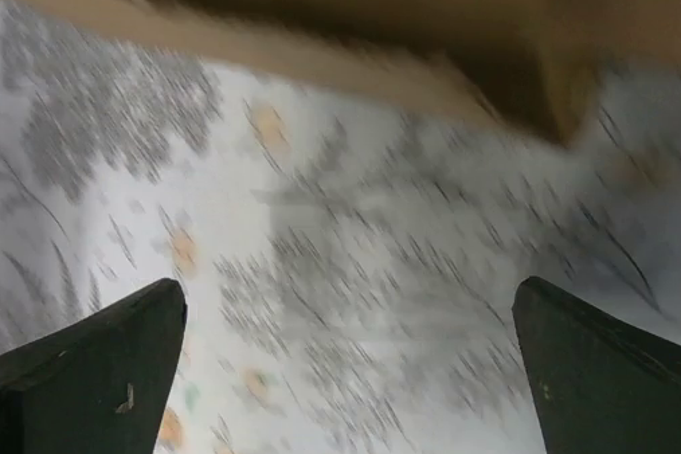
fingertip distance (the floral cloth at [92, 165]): 6 in
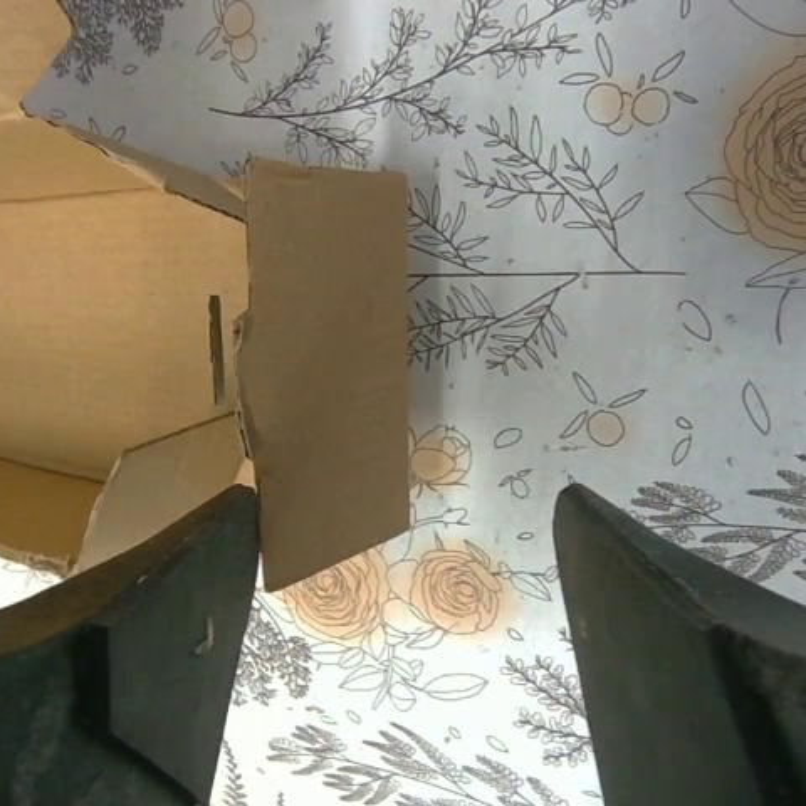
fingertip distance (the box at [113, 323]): 5 in
